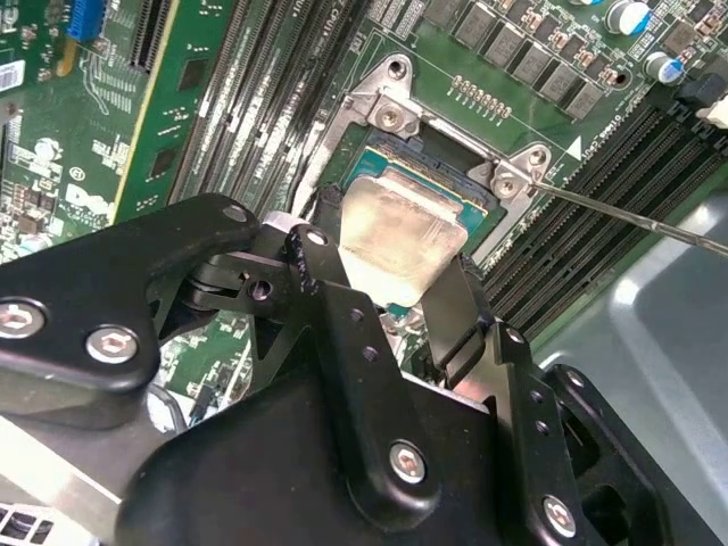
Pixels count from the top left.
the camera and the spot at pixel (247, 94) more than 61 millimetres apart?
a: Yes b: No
a
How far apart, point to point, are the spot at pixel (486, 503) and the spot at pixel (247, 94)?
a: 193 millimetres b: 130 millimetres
b
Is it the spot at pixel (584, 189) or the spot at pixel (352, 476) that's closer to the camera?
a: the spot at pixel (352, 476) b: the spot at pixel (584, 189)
a
